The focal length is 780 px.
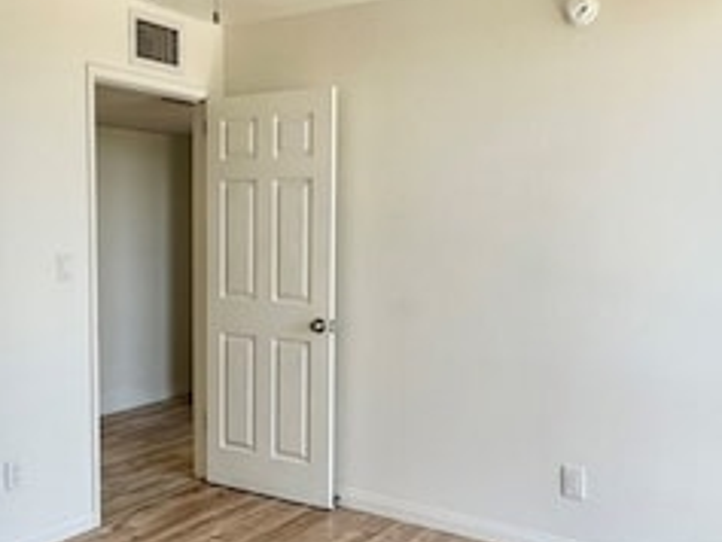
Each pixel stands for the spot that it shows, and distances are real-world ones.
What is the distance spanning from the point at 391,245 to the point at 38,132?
5.41 feet

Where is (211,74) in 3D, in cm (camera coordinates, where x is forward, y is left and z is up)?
(410, 81, 104)

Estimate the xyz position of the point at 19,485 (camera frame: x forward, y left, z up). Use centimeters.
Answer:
(323, 146, -92)

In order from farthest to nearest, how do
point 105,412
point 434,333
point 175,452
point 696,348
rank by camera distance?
1. point 105,412
2. point 175,452
3. point 434,333
4. point 696,348

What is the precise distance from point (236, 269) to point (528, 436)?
5.55 feet

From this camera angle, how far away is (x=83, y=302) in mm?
3486

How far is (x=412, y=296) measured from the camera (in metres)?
3.67

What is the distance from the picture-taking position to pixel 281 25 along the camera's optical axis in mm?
3960

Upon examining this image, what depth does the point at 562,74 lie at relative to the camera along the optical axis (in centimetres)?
326

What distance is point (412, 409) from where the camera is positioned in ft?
12.1

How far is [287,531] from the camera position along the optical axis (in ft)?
11.8

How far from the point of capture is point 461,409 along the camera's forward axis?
3.57 meters

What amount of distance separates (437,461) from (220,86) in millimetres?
2223

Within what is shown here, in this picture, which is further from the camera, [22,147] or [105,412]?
[105,412]

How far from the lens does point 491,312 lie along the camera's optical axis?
11.4 feet

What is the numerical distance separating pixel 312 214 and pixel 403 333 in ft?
2.38

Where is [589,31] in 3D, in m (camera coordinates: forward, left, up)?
(3.20, -0.89, 0.95)

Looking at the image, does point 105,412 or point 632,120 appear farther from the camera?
point 105,412

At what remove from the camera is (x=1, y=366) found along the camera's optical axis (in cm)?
315

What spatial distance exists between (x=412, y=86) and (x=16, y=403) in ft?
7.32

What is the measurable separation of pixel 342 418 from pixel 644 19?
2213 mm

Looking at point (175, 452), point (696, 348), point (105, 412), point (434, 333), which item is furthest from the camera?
point (105, 412)

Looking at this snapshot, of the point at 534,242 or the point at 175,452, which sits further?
the point at 175,452
